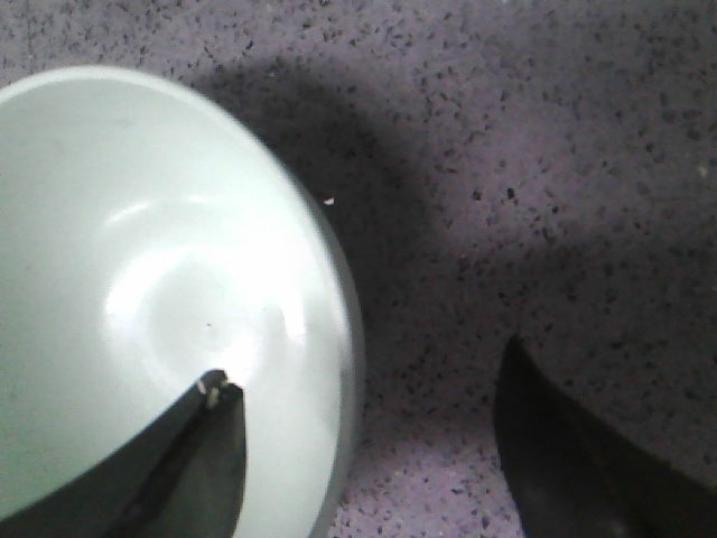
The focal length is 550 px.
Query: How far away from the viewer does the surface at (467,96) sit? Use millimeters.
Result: ~155mm
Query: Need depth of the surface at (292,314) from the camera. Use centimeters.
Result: ~17.0cm
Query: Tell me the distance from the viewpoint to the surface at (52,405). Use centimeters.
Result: ~17.9cm
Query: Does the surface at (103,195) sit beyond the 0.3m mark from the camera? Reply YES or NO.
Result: NO
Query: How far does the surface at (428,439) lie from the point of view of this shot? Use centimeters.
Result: ~15.9cm
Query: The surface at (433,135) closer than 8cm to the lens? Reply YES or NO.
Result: NO
